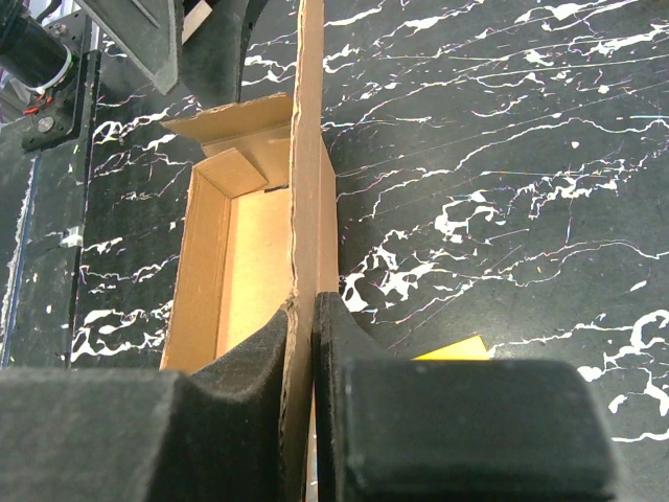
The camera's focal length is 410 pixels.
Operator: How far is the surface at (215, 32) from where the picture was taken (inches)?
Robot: 11.6
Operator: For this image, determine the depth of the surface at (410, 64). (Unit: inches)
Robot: 13.4
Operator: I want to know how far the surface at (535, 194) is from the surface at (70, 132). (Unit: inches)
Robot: 17.9
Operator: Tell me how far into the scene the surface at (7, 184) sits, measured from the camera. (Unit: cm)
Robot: 43.7
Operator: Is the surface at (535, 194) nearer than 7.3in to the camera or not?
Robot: No
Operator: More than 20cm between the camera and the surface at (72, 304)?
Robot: Yes
